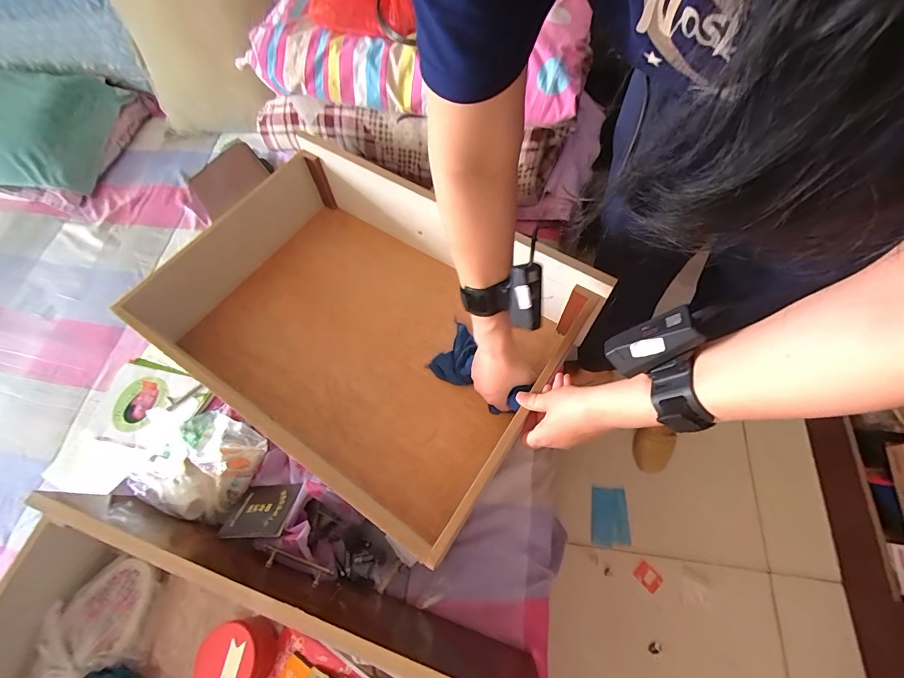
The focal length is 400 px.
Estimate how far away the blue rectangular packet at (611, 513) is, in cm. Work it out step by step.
Endpoints: (611, 487), (611, 547)
True size ~ 14.7 cm
Size in the image = 547 - 487 = 60 px
Depth = focal length * true size / size in the image = 400 * 14.7 / 60 = 98.0 cm
